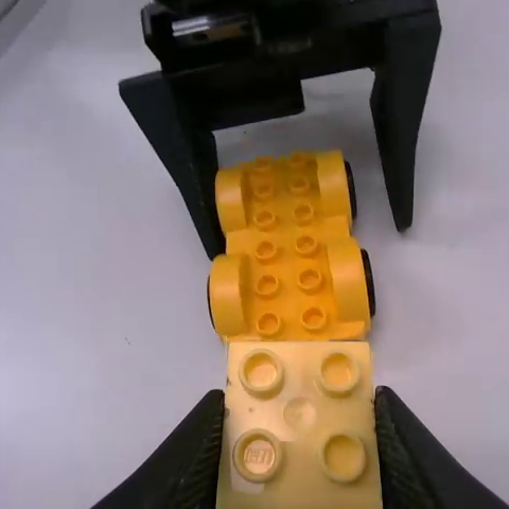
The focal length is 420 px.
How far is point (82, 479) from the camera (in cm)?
15.0
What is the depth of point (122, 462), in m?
0.151
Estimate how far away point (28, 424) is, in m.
0.164
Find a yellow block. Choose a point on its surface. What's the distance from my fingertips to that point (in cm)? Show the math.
Where the fingertips would meet: pixel (299, 411), depth ≈ 9.5 cm
Yellow block: pixel (300, 444), depth ≈ 8.3 cm
Ahead = object depth - fingertip depth = 8.3 - 9.5 = -1.2 cm
Right of the fingertips ≈ 0.0 cm
Down from the fingertips ≈ 0.2 cm
Total distance = sqrt(ahead^2 + right^2 + down^2) = sqrt((-1.2)^2 + 0.0^2 + 0.2^2) = 1.2 cm
